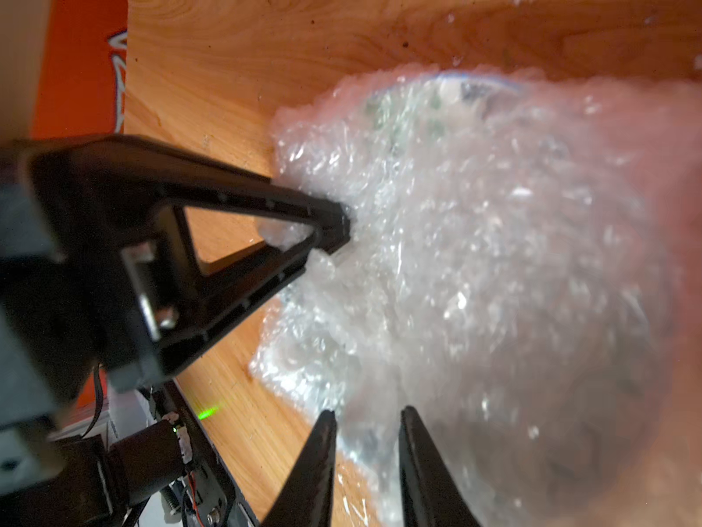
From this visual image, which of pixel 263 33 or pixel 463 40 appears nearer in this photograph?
pixel 463 40

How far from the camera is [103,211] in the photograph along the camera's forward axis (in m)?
0.078

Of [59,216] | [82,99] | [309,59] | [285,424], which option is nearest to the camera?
[59,216]

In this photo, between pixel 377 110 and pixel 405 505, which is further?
pixel 377 110

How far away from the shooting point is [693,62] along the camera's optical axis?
8.1 cm

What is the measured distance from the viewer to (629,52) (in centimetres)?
8.9

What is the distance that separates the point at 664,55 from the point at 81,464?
0.460 metres

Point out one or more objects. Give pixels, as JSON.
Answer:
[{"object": "leaf-printed bowl", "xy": [453, 98]}]

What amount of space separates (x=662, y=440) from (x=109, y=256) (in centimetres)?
17.8

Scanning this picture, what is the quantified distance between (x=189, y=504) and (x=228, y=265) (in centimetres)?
38.7

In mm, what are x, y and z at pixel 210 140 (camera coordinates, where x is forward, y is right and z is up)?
(271, -125, 103)

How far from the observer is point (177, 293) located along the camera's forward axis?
0.097 meters

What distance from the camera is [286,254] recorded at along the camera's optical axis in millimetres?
121

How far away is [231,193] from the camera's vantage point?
9.7cm

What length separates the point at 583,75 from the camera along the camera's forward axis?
9.6cm

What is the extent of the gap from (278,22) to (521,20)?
0.159 metres

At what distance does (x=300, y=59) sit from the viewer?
189mm

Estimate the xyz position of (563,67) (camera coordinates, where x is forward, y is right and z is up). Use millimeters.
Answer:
(100, 76, 66)
